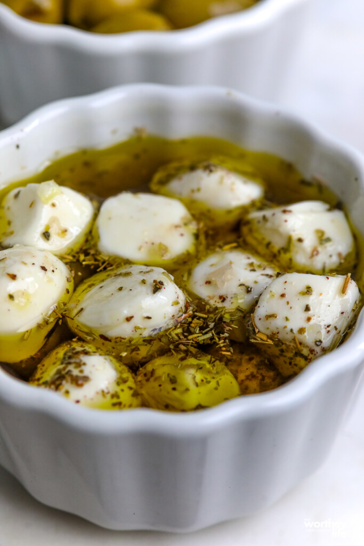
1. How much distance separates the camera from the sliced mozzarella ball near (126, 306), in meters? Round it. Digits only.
0.20
